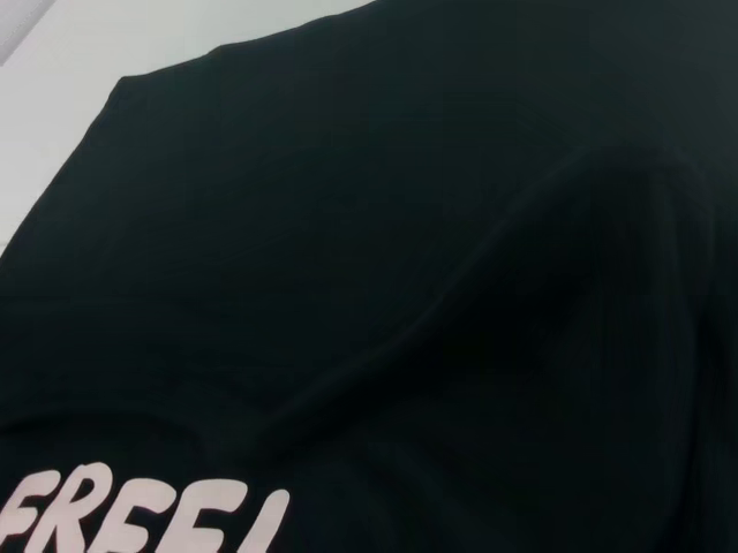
[request] Looking at this photo, is point (16,378) or point (120,103) farther from where the picture was taken?
[reply] point (120,103)
[request] From where this photo was taken, how far away is point (52,118)? I need it in millimeters. Roughly is fine.
[reply] 696 millimeters
[request] Find the distance between point (405,311) and the camera. I need it in millimeters. Roughly is fine.
[reply] 321 millimeters
[request] What is the distance between point (298,364) and point (106,161), measured point to point? I need it in millimeters. Roughly is fine.
[reply] 329 millimeters
[request] Let me know the depth of point (47,130). I need it in millimeters. Roughly is fine.
[reply] 680 millimeters
[request] Which is more close to camera, point (106,161) or point (298,364)?
[reply] point (298,364)
